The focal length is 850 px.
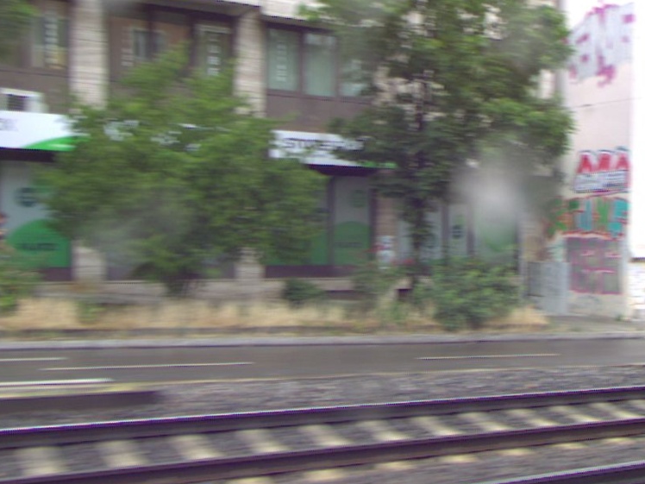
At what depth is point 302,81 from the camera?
2260 centimetres

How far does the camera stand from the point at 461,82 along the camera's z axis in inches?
702

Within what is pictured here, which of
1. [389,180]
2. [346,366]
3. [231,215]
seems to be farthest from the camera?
[389,180]

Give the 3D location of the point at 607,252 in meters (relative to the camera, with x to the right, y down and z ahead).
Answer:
(7.80, 0.27, 22.95)

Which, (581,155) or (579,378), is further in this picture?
(581,155)

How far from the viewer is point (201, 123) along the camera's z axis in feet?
54.3

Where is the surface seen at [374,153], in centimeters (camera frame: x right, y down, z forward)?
(144, -231, 2306)

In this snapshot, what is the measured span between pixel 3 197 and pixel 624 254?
15.6 meters

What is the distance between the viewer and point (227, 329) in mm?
15658

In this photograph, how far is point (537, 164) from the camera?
84.0 feet

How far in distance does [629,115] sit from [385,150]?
257 inches

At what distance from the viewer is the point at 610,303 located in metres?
22.8

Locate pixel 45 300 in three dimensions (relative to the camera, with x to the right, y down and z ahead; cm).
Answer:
(-472, 97, 1466)

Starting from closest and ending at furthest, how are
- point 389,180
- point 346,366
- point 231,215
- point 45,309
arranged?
point 346,366
point 45,309
point 231,215
point 389,180

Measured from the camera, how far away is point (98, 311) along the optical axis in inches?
586

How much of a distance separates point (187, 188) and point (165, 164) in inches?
27.3

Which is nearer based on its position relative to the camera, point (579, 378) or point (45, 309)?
point (579, 378)

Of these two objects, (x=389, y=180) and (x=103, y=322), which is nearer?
(x=103, y=322)

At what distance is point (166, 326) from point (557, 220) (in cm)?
1388

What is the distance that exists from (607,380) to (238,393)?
4.87 meters

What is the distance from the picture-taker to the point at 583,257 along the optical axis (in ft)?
77.9

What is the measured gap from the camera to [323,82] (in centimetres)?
2291

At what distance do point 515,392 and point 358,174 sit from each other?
14.5m
